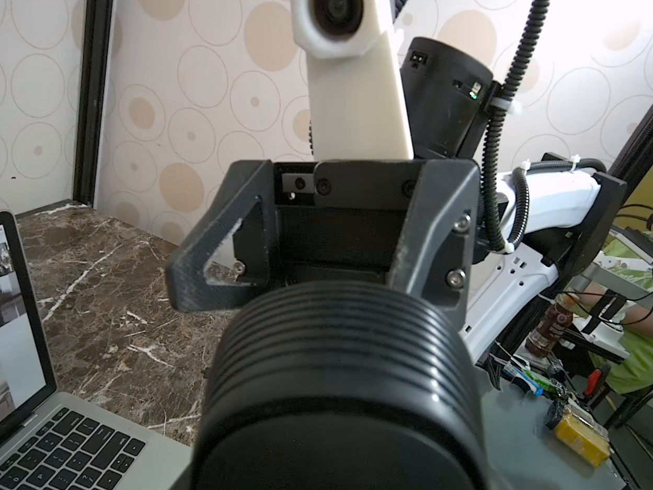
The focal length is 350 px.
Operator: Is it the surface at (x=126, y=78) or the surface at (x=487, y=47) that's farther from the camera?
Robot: The surface at (x=126, y=78).
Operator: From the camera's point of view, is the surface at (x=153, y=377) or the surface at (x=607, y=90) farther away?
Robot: The surface at (x=607, y=90).
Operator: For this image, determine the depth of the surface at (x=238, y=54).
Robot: 70.1 centimeters.
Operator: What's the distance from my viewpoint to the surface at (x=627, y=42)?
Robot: 59.3 centimeters.
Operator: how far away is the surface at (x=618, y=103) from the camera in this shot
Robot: 62.3 centimeters.
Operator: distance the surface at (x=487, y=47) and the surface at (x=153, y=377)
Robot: 73.8 centimeters.
